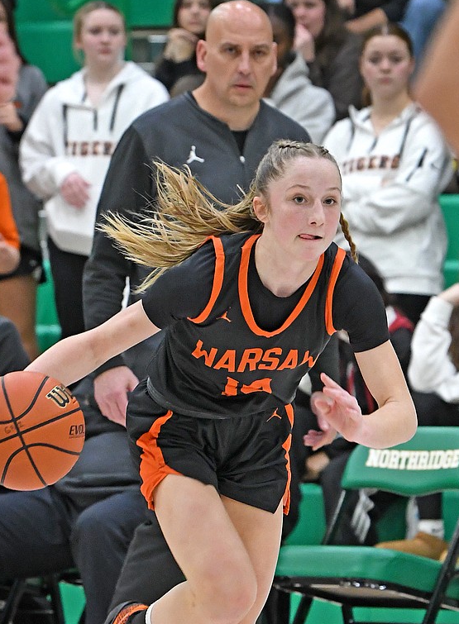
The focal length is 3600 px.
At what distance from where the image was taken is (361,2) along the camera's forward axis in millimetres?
22249

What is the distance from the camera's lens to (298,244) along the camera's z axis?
10.5m

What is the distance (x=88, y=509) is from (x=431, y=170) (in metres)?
3.38

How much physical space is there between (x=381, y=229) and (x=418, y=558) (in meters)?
3.37

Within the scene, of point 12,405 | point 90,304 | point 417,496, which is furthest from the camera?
point 417,496

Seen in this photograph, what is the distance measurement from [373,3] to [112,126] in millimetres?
3559

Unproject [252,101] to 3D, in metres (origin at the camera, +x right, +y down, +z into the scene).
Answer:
(0.09, -0.80, 13.70)

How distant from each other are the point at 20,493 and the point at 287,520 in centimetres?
135

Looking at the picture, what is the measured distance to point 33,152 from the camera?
19.6m

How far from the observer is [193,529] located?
10.6 metres

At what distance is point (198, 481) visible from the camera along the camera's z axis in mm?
10879

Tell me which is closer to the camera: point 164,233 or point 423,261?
point 164,233

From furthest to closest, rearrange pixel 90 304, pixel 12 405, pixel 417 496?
pixel 417 496 → pixel 90 304 → pixel 12 405

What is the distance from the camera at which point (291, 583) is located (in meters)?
15.2

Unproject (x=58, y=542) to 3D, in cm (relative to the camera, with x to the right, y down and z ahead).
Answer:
(-76, 103, 1605)

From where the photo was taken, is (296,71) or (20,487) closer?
(20,487)

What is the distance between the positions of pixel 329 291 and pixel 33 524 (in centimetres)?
557

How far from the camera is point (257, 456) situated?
36.5 feet

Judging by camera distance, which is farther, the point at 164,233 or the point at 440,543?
the point at 440,543

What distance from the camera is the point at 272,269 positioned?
418 inches

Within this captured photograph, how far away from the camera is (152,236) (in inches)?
454

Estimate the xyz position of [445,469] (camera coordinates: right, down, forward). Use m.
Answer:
(0.94, 0.68, 15.59)

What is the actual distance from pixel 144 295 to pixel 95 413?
5.67m
